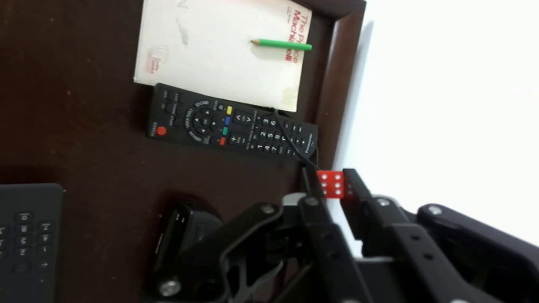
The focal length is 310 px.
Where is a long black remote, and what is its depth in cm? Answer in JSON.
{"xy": [195, 119], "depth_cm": 29.6}
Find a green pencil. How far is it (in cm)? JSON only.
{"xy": [262, 42], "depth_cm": 33.8}
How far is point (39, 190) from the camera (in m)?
0.231
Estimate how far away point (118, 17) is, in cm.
25.9
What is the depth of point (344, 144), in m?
0.454
